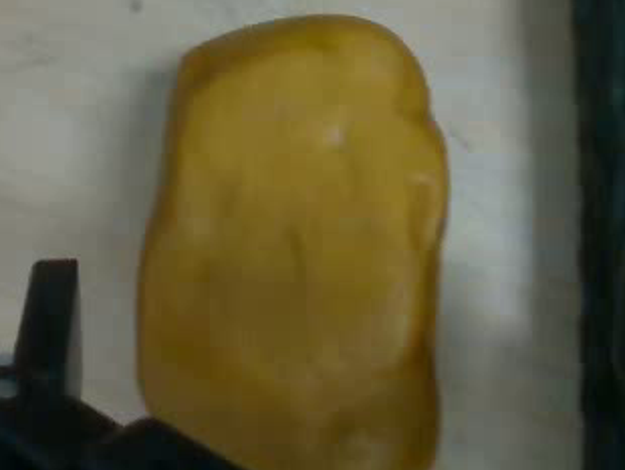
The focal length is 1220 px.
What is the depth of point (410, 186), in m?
0.21
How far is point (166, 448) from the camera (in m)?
0.12
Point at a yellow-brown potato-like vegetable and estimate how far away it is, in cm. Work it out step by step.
Location: (287, 319)
Edge pixels: (147, 246), (439, 258)
Size in pixels = √((439 − 147)² + (258 − 246)²) = 292 px
True size ≈ 5.0 cm
Depth = focal length × true size / size in pixels = 1220 × 5.0 / 292 = 20.9 cm
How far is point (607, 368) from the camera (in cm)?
21.9
